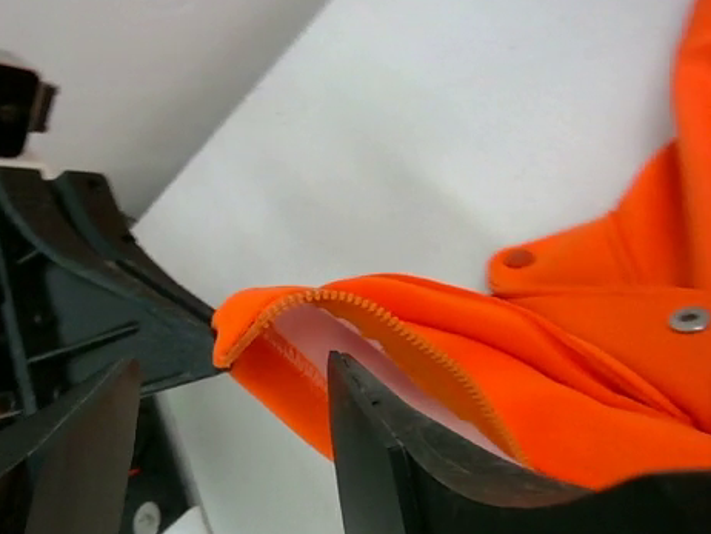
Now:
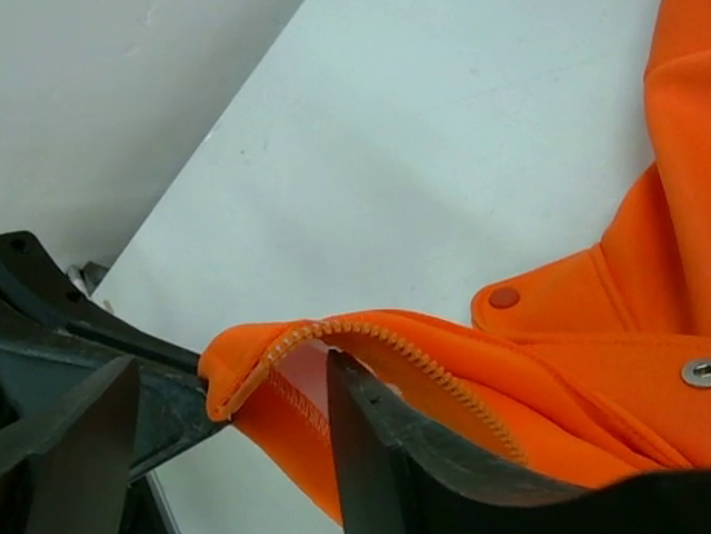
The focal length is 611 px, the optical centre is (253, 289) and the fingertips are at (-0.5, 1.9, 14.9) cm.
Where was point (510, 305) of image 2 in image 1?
[523, 265]
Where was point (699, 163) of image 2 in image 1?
out of view
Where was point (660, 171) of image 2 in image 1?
[679, 143]
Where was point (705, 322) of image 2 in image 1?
[705, 276]
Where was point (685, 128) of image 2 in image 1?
[710, 99]
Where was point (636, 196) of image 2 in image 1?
[652, 167]
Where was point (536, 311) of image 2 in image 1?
[548, 270]
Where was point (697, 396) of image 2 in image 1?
[682, 340]
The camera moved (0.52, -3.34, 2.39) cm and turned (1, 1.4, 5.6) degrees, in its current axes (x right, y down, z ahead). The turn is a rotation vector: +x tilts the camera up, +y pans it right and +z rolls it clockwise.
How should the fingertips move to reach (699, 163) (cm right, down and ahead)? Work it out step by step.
Same point in image 1: out of view, so can't triangulate
Depth ≈ 26.9 cm
Right of the camera ≈ 19.9 cm
Down from the camera ≈ -5.6 cm
Offset = (right, down, depth) − fingertips = (19.9, -5.6, 26.9) − (-0.5, 1.9, 14.9) = (20.4, -7.5, 12.0) cm
Between the fingers? no
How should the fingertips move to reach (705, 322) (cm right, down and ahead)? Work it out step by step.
Same point in image 1: (705, 276)
Lens distortion: small
Corrected for the turn = (705, 276) rotated by (-1, -1.4, -5.6) degrees = (679, 244)
Parallax in y = 244 − 322 = -78 px
Pixels from centre = 244 − 289 = -45 px
Depth = (focal length × move down − pixels from centre × move ahead) / parallax = (611 × (-3.34) − (-45) × 2.39) / (-78) = (-2040.74 − (-107.55)) / (-78) = -1933.19 / (-78) = 24.8 cm
Right of the camera ≈ 18.7 cm
Down from the camera ≈ 1.4 cm
Offset = (right, down, depth) − fingertips = (18.7, 1.4, 24.8) − (-0.5, 1.9, 14.9) = (19.2, -0.5, 9.9) cm
Between the fingers? no
